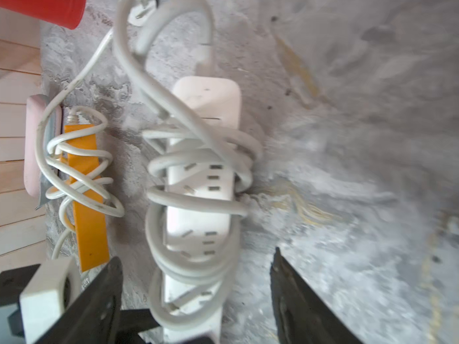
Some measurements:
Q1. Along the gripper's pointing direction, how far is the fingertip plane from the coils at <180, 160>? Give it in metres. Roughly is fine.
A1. About 0.04 metres

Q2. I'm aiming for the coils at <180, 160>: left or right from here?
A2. Left

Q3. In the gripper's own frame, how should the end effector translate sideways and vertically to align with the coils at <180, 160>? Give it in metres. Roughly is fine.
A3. Left by 0.01 metres, then up by 0.03 metres

